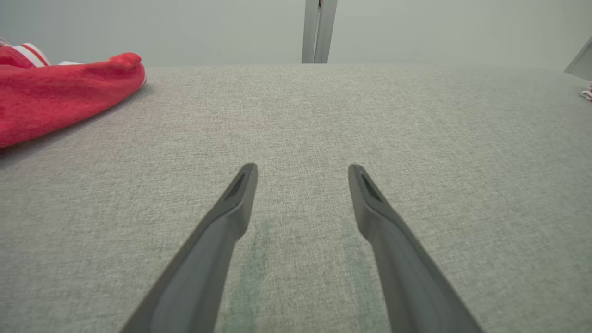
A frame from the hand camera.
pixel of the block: No block in this image
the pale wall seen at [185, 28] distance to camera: 51.5 centimetres
